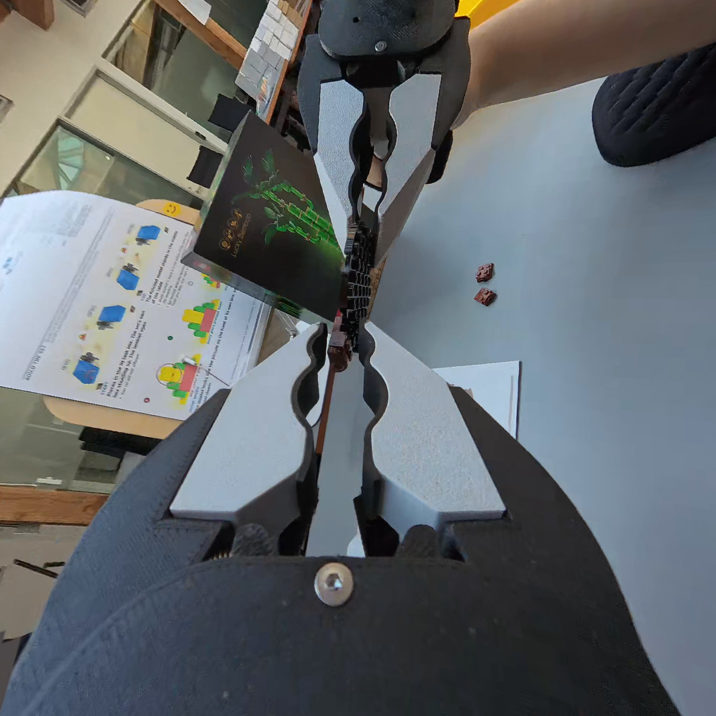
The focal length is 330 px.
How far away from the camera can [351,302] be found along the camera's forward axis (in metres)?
0.14

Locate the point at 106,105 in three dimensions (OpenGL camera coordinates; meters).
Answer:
(-3.120, 3.138, -3.929)

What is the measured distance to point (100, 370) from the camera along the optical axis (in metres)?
0.39

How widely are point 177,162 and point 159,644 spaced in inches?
223.89

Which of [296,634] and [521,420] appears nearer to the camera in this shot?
[296,634]

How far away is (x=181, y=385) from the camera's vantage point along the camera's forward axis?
422 mm

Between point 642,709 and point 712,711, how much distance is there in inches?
9.23

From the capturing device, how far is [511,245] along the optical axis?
35.9 cm

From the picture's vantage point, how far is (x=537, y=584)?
55 mm

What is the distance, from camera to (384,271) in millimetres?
522

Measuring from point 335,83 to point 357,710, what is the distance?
0.776ft

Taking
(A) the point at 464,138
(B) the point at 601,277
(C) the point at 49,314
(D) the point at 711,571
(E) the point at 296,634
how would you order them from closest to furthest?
1. (E) the point at 296,634
2. (D) the point at 711,571
3. (B) the point at 601,277
4. (C) the point at 49,314
5. (A) the point at 464,138

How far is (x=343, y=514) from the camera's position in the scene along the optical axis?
0.42 m

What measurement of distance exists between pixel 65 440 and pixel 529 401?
4366 millimetres

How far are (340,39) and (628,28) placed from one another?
0.660 ft

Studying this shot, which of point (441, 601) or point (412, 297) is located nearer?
point (441, 601)

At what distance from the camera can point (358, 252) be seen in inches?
5.78

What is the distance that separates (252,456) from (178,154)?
574.9 centimetres

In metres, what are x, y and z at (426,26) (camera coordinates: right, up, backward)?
(0.035, 0.171, -0.170)

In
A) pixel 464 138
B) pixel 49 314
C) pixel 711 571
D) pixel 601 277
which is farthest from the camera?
pixel 464 138

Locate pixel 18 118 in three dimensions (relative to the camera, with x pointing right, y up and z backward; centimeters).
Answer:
(-353.4, 250.0, -326.6)

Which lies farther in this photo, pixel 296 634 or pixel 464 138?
pixel 464 138

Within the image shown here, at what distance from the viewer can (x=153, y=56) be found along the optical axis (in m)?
4.46
